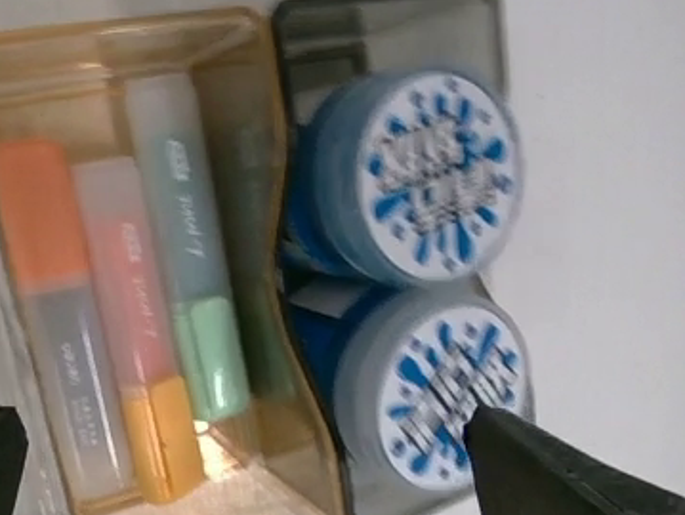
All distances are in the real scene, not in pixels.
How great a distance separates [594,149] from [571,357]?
0.095m

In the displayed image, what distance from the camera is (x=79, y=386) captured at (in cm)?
23.3

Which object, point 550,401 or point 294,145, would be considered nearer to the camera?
point 294,145

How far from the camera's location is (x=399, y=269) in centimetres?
21.5

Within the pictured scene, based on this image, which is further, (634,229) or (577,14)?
(634,229)

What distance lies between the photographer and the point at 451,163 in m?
0.223

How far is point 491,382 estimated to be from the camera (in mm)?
236

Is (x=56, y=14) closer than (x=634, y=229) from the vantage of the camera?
Yes

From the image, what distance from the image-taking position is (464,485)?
234 millimetres

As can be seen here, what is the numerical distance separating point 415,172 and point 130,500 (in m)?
0.144

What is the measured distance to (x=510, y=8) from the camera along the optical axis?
1.061ft

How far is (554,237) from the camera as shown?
0.347 meters

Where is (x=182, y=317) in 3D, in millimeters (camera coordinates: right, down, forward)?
(-53, 20, 243)

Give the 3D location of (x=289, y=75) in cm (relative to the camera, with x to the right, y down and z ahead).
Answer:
(-1.5, -4.8, 20.4)

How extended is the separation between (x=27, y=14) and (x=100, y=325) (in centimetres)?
10.0

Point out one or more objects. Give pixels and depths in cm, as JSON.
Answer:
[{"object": "tray", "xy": [117, 35], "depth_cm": 18.9}]

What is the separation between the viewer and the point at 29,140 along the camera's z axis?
229 millimetres

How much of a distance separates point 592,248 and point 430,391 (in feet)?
0.548
